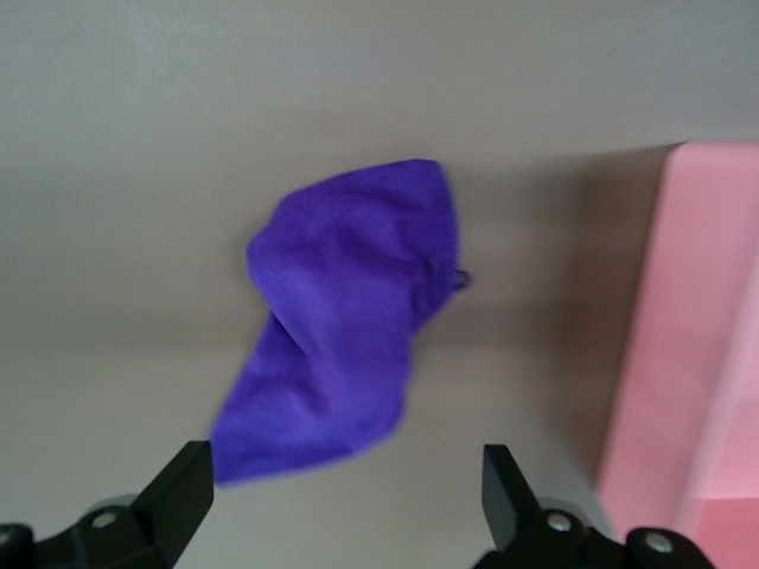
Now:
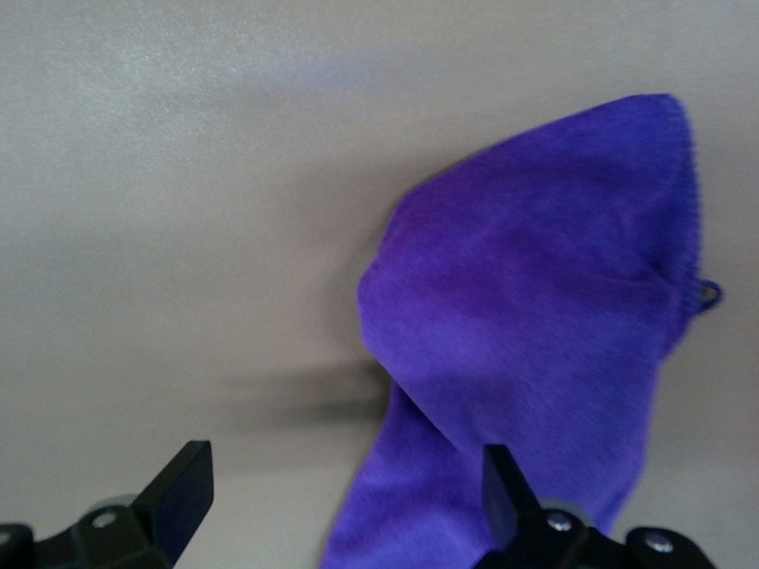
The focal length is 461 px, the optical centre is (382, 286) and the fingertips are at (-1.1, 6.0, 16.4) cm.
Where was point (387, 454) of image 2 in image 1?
[262, 353]
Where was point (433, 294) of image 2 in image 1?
[287, 254]
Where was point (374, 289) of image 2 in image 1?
[255, 247]
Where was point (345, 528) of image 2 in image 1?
[233, 399]
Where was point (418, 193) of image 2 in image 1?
[290, 196]
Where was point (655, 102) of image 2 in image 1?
[427, 165]
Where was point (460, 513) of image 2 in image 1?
[303, 394]
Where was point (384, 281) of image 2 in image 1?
[261, 243]
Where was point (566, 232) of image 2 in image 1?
[370, 230]
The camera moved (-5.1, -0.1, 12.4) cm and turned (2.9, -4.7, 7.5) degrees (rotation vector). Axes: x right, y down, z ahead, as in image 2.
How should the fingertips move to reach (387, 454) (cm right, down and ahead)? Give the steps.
Same point in image 1: (262, 353)
Lens distortion: small
Without the rotation = (262, 353) rotated by (-2.9, 4.7, -7.5) degrees = (312, 388)
Parallax in x = 312 - 387 = -75 px
Pixels from centre = 312 - 382 = -70 px
Depth = (focal length * move right - pixels from centre * move ahead) / parallax = (461 * (-5.1) - (-70) * 12.4) / (-75) = (-2351.1 - (-868)) / (-75) = -1483.1 / (-75) = 19.8 cm
Right of the camera = (x - centre x) * depth / focal length = (387 - 382) * 19.8 / 461 = 0.2 cm
Down from the camera = (y - centre y) * depth / focal length = (454 - 286) * 19.8 / 461 = 7.2 cm
Offset = (right, down, depth) - fingertips = (0.2, 7.2, 19.8) - (-1.1, 6.0, 16.4) = (1.3, 1.2, 3.4) cm
Between the fingers? no
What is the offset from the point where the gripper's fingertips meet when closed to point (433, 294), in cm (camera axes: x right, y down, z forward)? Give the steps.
Same point in image 1: (287, 254)
Lens distortion: small
Without the rotation = (287, 254) rotated by (-2.9, 4.7, -7.5) degrees = (324, 288)
Parallax in x = 324 - 433 = -109 px
Pixels from centre = 324 - 382 = -58 px
Depth = (focal length * move right - pixels from centre * move ahead) / parallax = (461 * (-5.1) - (-58) * 12.4) / (-109) = (-2351.1 - (-719.2)) / (-109) = -1631.9 / (-109) = 15.0 cm
Right of the camera = (x - centre x) * depth / focal length = (433 - 382) * 15.0 / 461 = 1.7 cm
Down from the camera = (y - centre y) * depth / focal length = (294 - 286) * 15.0 / 461 = 0.3 cm
Offset = (right, down, depth) - fingertips = (1.7, 0.3, 15.0) - (-1.1, 6.0, 16.4) = (2.8, -5.7, -1.4) cm
Between the fingers? no
